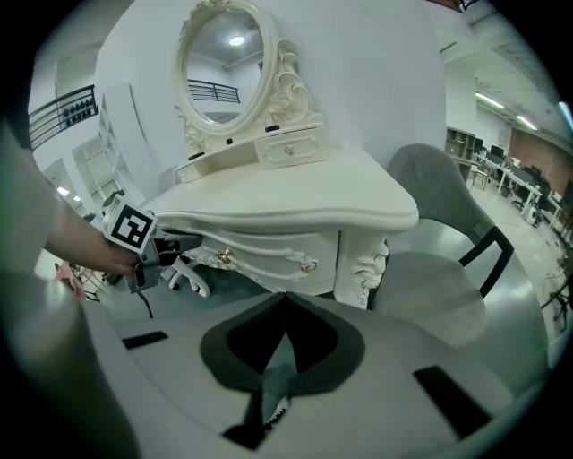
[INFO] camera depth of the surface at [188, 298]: 90.1 centimeters.
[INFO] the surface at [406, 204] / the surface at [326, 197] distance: 8.9 centimeters.
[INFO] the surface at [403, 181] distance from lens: 36.4 centimeters.
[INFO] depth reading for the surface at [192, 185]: 46.7 centimeters.
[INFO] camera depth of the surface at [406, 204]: 11.4 centimeters.
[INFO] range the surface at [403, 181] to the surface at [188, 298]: 151.5 centimeters.
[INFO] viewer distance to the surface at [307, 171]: 25.2 centimeters.
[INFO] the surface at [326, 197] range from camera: 15.4 centimeters.
